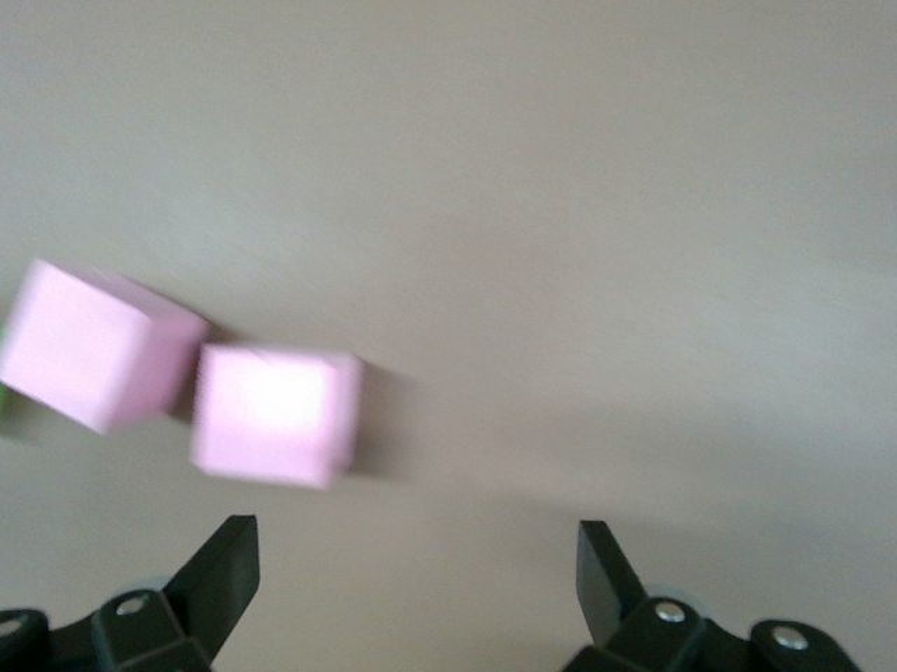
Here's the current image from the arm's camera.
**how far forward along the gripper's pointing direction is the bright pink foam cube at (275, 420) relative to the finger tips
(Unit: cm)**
Only counting the approach direction, the bright pink foam cube at (275, 420) is forward of the fingertip plane by 9.8 cm.

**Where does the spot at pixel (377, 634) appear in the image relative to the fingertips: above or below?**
In the image, the spot at pixel (377, 634) is below the fingertips.

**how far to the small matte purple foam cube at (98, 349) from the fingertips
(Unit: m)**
Right now, the small matte purple foam cube at (98, 349) is 0.199 m from the gripper tips.

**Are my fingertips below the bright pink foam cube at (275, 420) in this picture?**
Yes.

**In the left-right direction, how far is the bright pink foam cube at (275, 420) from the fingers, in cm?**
The horizontal offset in the image from the tool tip to the bright pink foam cube at (275, 420) is 7.5 cm left.

